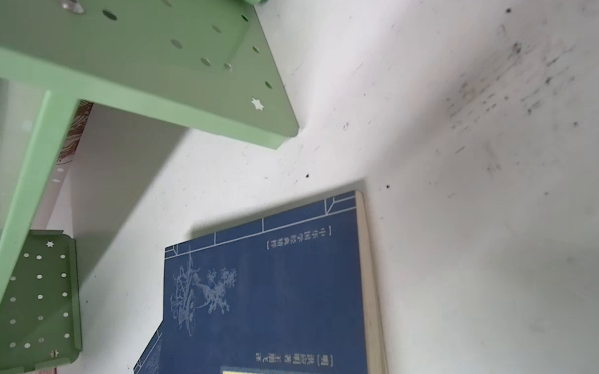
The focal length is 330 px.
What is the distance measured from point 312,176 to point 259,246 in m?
0.053

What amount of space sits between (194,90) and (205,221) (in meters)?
0.142

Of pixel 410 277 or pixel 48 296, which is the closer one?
pixel 410 277

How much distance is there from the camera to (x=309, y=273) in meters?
0.176

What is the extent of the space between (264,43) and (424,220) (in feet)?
0.538

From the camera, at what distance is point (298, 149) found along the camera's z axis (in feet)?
0.702

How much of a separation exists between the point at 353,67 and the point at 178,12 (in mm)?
100

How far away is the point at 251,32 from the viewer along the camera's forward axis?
0.238m

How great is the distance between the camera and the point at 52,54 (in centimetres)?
12.3

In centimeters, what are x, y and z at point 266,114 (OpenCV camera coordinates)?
(-1.9, -3.8, 19.6)

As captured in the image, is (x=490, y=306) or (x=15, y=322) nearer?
(x=490, y=306)

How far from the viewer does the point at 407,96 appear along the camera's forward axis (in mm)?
165

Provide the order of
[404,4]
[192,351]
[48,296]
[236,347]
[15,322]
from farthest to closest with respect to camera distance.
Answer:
[48,296] > [15,322] > [192,351] > [236,347] > [404,4]

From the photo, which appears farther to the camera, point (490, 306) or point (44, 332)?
point (44, 332)

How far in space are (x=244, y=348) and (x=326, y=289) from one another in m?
0.070

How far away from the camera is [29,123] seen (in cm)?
15.1

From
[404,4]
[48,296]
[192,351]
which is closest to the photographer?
[404,4]

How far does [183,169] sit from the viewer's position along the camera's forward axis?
0.319 meters

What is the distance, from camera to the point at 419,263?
14.9 cm

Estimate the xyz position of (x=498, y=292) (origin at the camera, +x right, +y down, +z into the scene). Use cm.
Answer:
(7.9, 3.9, 12.6)

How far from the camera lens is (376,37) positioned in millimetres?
183

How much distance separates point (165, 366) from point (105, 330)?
23.3 centimetres

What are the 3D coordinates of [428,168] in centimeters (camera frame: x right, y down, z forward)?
(6.0, -0.7, 15.3)
